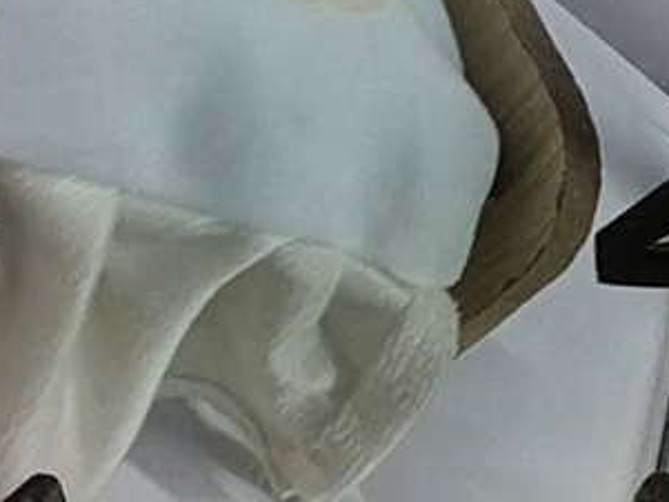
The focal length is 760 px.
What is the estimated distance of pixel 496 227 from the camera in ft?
0.584

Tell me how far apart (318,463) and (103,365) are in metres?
0.064

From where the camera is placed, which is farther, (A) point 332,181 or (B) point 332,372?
(B) point 332,372

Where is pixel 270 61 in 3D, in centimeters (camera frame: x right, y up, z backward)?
(-1.1, 3.2, -12.4)

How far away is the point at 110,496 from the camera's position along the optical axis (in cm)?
22.0

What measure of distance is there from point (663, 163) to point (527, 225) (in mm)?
368

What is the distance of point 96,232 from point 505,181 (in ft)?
0.319

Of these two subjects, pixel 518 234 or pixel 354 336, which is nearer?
pixel 354 336

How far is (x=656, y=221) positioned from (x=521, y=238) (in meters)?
0.054

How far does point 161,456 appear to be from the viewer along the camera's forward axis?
234 millimetres

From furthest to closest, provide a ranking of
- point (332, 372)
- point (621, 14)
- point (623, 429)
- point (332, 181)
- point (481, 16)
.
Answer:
1. point (621, 14)
2. point (623, 429)
3. point (481, 16)
4. point (332, 372)
5. point (332, 181)

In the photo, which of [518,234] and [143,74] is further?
[518,234]

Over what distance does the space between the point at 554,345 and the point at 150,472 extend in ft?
0.644

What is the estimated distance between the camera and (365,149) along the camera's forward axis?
0.138 meters

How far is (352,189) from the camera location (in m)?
0.138

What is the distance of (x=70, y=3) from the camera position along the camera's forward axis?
0.345 feet

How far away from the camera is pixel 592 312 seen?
1.206 ft

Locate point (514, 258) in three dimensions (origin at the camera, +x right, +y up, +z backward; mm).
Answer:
(42, -2, -176)

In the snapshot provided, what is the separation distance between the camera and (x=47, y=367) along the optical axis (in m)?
0.130

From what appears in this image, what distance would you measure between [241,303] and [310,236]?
2.1 centimetres

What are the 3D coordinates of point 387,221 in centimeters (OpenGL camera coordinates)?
(1.0, 0.6, -14.5)

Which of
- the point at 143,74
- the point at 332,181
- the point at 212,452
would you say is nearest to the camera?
the point at 143,74

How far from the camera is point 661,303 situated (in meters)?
0.400
